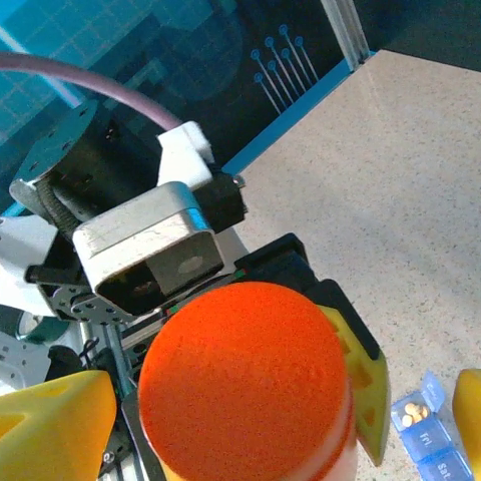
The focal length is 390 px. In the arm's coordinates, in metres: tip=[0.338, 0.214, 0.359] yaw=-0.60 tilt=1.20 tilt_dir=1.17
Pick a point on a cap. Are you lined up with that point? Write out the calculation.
Cap: at (244, 385)
Spot straight below the gripper: (282, 390)
Offset right in the picture ~ -0.001 m
Offset up in the picture ~ -0.003 m
Picture right, in the arm's axes = (cos(yaw), sin(yaw)) = (cos(-0.60), sin(-0.60)) = (0.825, -0.565)
Picture up, in the arm's axes = (-sin(yaw), cos(yaw)) = (0.565, 0.825)
Move = offset right * picture right + offset up * picture up = -0.001 * (0.825, -0.565) + (-0.003) * (0.565, 0.825) = (-0.003, -0.002) m
Target = tip + move = (0.338, 0.214) + (-0.003, -0.002) = (0.335, 0.212) m
Length of the move = sqrt((-0.003)**2 + (-0.002)**2) = 0.004 m
Lined up (within 0.02 m)? 0.004 < 0.02, so yes
